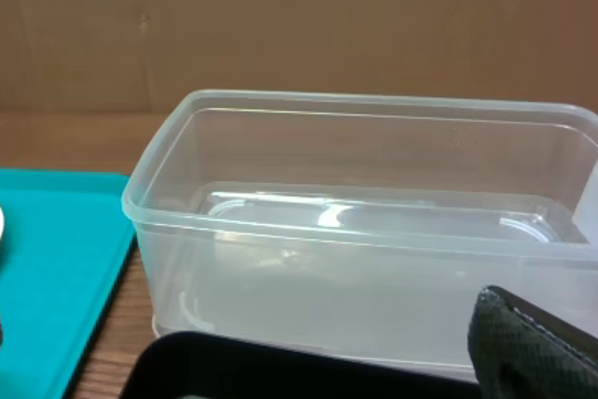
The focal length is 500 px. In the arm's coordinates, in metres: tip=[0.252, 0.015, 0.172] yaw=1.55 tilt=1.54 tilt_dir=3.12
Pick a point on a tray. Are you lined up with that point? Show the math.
Tray: at (61, 256)
Where the gripper would land if it went straight down: below the picture
Gap right in the picture ≈ -0.139 m
Gap up in the picture ≈ 0.233 m
Picture right, in the arm's axes = (cos(yaw), sin(yaw)) = (cos(1.55), sin(1.55)) = (0.021, 1.000)
Picture up, in the arm's axes = (-sin(yaw), cos(yaw)) = (-1.000, 0.021)
Move = gap right × picture right + gap up × picture up = -0.139 × (0.021, 1.000) + 0.233 × (-1.000, 0.021) = (-0.236, -0.134) m
New position = tip + move = (0.252, 0.015) + (-0.236, -0.134) = (0.016, -0.119) m
Length of the move = √((-0.236)² + (-0.134)²) = 0.271 m
Lined up (within 0.02 m)? 0.271 ≥ 0.02, so no
